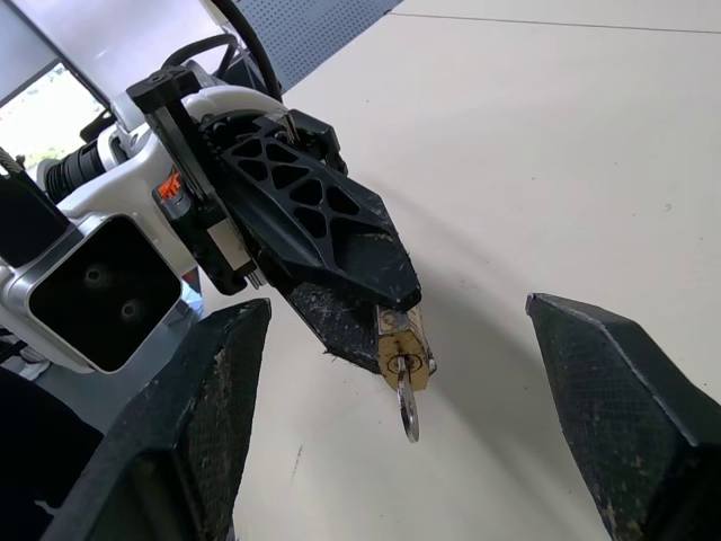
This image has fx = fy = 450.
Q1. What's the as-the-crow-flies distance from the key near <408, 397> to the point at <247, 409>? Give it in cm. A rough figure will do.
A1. Best guess: 3 cm.

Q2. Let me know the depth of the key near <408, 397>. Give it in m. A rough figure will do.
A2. It's 0.09 m away.

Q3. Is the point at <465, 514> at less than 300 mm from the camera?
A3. Yes.

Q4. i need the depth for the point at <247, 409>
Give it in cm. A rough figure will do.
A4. About 8 cm from the camera.

